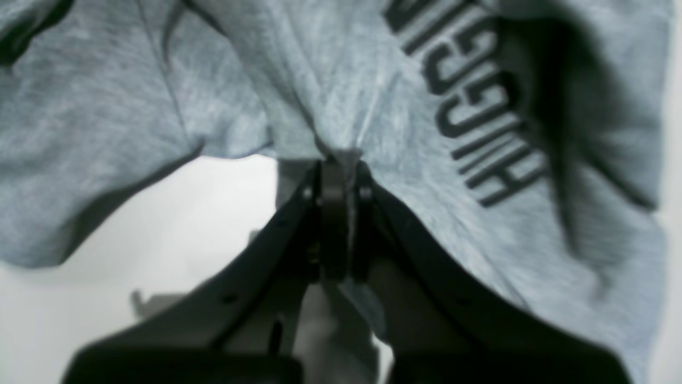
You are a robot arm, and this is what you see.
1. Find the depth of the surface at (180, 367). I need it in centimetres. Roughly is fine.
4 cm.
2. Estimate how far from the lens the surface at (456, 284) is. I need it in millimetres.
63 mm.
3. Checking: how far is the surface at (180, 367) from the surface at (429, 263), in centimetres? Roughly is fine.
5 cm.
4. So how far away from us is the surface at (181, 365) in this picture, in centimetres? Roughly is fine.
4 cm.
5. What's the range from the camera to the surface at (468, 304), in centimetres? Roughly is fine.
6 cm.
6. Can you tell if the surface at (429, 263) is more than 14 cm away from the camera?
No.
